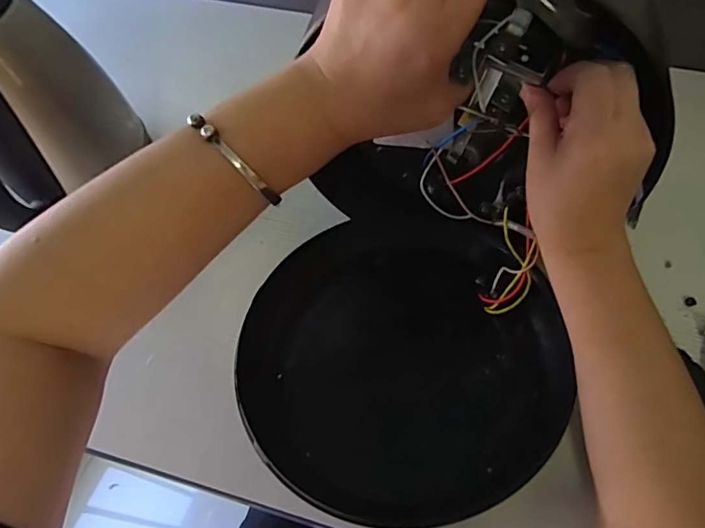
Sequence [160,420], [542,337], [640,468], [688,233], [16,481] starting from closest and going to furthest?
1. [16,481]
2. [640,468]
3. [542,337]
4. [688,233]
5. [160,420]

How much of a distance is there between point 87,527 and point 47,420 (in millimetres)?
1262

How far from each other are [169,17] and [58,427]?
812mm

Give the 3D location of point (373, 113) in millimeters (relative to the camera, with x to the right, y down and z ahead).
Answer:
(13, -80, 275)

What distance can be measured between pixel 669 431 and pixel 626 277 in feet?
0.308

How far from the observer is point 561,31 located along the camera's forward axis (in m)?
0.276

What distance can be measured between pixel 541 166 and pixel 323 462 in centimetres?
26.5

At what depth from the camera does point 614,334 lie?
27.3 cm

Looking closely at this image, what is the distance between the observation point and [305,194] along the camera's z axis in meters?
0.542

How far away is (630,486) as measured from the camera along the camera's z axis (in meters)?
0.263

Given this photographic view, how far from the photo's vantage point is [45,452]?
23.8 cm

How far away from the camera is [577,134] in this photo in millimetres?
257

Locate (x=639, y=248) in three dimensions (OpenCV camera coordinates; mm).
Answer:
(270, -14, 432)

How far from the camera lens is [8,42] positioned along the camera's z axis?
1.470 ft

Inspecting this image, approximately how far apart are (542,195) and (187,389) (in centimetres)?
41.7

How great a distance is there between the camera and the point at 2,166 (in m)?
0.437

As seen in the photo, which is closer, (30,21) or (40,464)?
(40,464)

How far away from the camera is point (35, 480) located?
0.230 metres

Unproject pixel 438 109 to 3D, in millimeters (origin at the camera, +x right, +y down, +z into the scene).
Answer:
(51, -88, 285)

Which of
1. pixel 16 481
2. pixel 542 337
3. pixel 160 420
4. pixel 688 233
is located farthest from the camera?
pixel 160 420

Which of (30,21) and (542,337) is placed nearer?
(542,337)

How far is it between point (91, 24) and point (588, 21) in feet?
2.826
